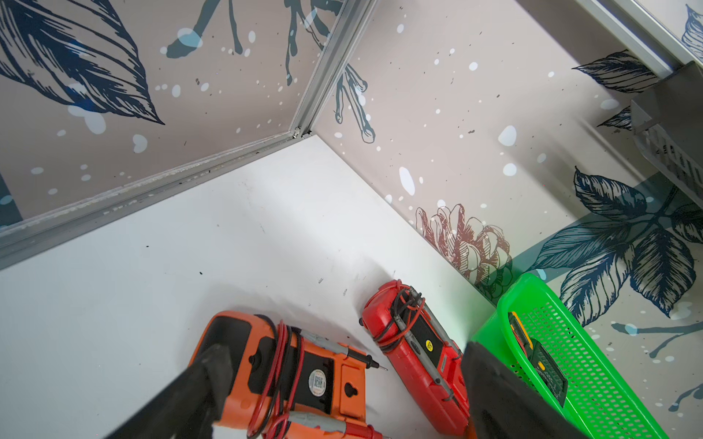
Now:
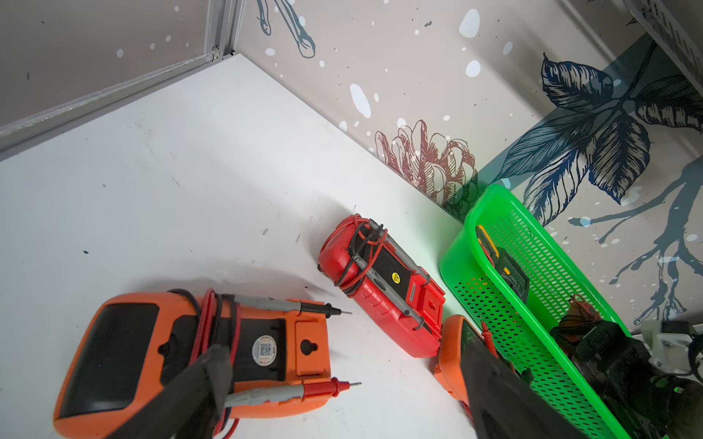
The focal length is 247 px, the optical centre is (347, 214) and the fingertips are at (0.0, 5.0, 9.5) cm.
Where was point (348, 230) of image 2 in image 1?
[391, 293]
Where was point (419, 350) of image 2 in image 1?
[445, 424]
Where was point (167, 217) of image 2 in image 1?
[254, 256]
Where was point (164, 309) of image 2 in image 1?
[254, 328]
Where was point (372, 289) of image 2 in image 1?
[407, 351]
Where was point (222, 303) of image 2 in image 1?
[291, 334]
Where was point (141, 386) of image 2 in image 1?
[236, 386]
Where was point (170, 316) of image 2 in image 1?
[258, 335]
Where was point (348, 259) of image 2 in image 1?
[389, 318]
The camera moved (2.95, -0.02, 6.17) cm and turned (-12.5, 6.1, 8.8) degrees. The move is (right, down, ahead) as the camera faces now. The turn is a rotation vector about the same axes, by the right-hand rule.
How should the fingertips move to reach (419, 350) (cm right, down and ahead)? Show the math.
Same point in image 1: (445, 424)
Lens distortion: small, but non-square pixels can throw off triangulation
Depth by eye ≈ 28.0 cm
Right of the camera ≈ 8.2 cm
Down from the camera ≈ 14.5 cm
From the fingertips = (right, down, depth) − fingertips = (8.2, 14.5, 28.0) − (0.0, 5.0, 9.5) = (8.2, 9.5, 18.5) cm
Would closing now pinch that exact spot? no
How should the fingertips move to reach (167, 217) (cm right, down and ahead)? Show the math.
Same point in image 1: (254, 256)
Lens distortion: small
Corrected for the turn = (254, 256) rotated by (12.5, -6.1, -8.8) degrees = (229, 219)
Parallax in x = 229 − 167 = 62 px
Pixels from centre = 229 − 347 = -118 px
Depth = (focal length × move right − pixels from centre × move ahead) ÷ parallax = (247 × 2.95 − (-118) × 6.17) ÷ 62 = (728.65 − (-728.06)) ÷ 62 = 1456.71 ÷ 62 = 23.5 cm
Right of the camera = (x − centre x) × depth ÷ focal length = (167 − 347) × 23.5 ÷ 247 = -17.1 cm
Down from the camera = (y − centre y) × depth ÷ focal length = (217 − 214) × 23.5 ÷ 247 = 0.3 cm
From the fingertips = (right, down, depth) − fingertips = (-17.1, 0.3, 23.5) − (0.0, 5.0, 9.5) = (-17.1, -4.7, 14.0) cm
Would closing now pinch that exact spot? no
